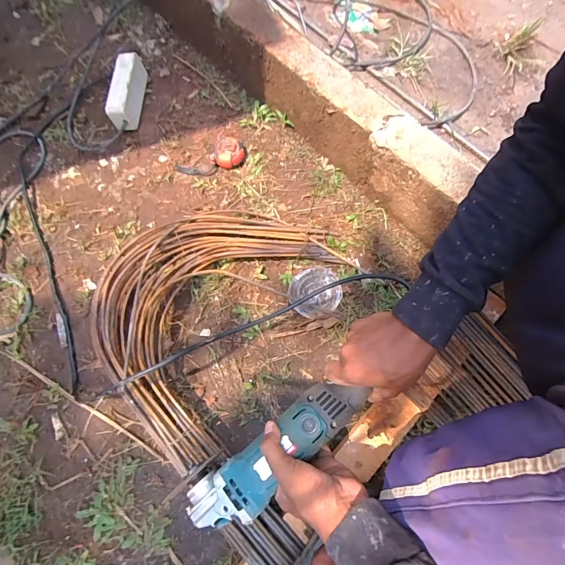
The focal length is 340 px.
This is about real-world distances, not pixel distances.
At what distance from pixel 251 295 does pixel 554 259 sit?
416 mm

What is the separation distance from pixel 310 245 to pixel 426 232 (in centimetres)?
20.6

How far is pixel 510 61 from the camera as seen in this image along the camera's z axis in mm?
762

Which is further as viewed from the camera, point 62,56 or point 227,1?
point 62,56

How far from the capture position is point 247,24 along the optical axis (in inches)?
24.23

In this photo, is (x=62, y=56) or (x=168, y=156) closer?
(x=168, y=156)

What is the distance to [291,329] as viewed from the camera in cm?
56.8

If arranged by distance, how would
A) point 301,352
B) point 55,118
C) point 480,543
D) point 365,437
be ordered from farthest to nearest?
point 55,118 > point 301,352 > point 365,437 > point 480,543

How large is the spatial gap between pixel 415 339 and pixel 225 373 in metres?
0.317

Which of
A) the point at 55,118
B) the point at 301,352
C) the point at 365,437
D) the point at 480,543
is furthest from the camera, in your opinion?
the point at 55,118

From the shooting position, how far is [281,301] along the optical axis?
59.0 cm

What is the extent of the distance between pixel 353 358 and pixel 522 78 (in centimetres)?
79.2

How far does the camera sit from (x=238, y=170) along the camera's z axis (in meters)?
0.669

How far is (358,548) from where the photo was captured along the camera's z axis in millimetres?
285

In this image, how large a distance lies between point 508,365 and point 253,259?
1.438ft

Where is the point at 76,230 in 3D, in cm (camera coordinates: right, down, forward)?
(-37.9, -9.7, 62.9)

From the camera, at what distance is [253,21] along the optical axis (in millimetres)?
624

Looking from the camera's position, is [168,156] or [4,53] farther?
[4,53]

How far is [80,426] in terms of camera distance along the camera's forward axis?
1.716 ft

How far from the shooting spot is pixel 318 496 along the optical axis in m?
0.330

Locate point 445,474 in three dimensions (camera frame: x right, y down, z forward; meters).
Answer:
(0.126, 0.150, 0.265)

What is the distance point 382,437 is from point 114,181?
65.4 cm

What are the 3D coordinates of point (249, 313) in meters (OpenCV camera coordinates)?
(-0.057, 0.053, 0.581)
